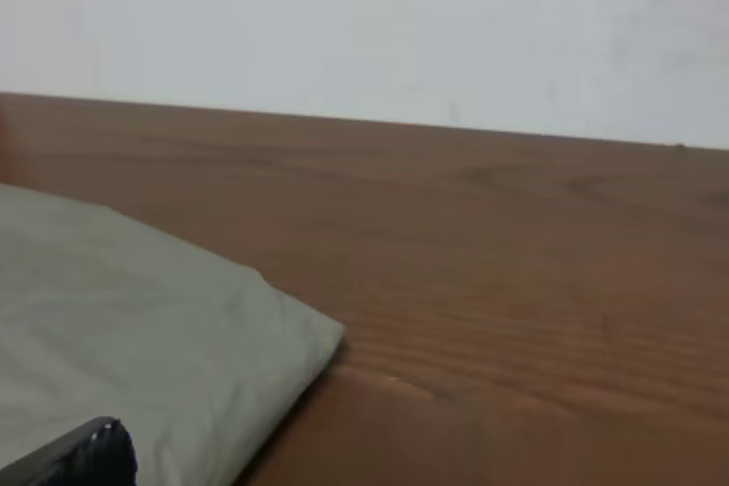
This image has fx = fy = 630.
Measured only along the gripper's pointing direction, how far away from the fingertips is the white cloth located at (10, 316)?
158 mm

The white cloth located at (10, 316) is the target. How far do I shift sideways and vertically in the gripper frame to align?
left by 181 mm, down by 86 mm

